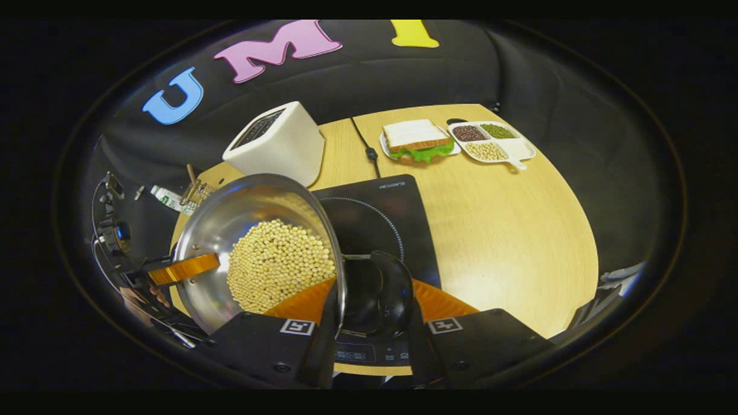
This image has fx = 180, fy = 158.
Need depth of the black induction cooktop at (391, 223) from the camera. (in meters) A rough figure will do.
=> Approximately 0.20 meters.
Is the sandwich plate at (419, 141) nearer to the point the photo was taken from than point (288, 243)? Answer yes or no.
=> no
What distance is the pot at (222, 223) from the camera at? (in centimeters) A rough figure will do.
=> Roughly 19 centimeters from the viewpoint.
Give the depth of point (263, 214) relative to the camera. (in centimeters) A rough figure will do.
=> Its depth is about 21 centimeters.
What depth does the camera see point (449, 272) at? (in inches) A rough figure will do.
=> About 7 inches from the camera.
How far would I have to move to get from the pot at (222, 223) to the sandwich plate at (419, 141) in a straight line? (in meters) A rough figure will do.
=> I'd say 0.33 meters.
